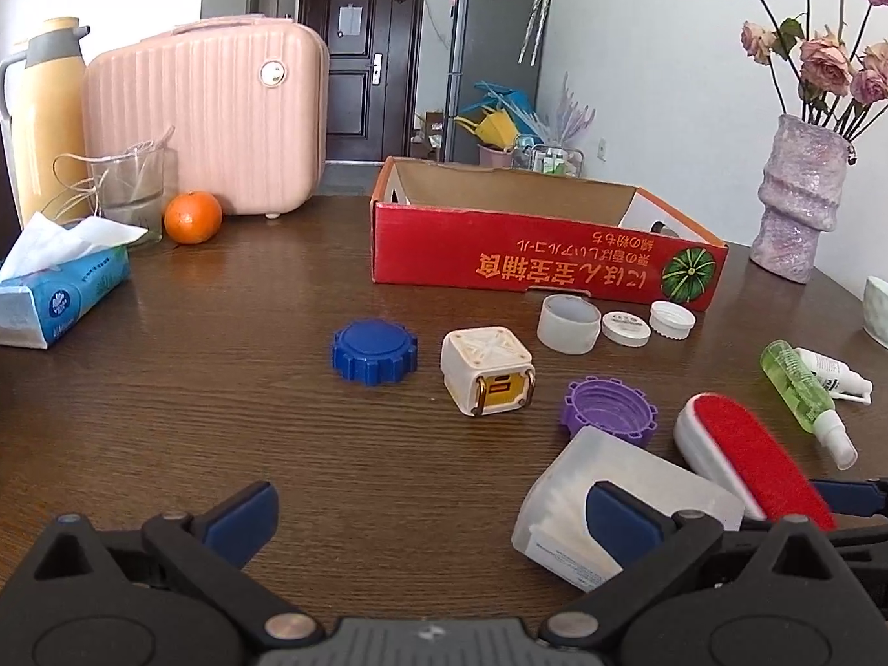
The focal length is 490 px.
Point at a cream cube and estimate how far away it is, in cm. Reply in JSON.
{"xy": [488, 372], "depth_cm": 25.2}
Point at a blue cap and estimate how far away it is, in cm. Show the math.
Pixel: (373, 352)
Edges: (331, 352), (417, 352)
Size in the image = 417 − 331 = 86 px
Real size ≈ 5.3 cm
Depth = focal length × real size ÷ size in the image = 490 × 5.3 ÷ 86 = 30.2 cm
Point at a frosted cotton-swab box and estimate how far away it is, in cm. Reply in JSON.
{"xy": [624, 465], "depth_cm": 18.6}
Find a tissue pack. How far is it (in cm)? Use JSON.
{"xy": [48, 299], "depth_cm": 27.3}
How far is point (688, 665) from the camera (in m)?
0.046
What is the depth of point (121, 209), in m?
0.416
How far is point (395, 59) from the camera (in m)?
3.924
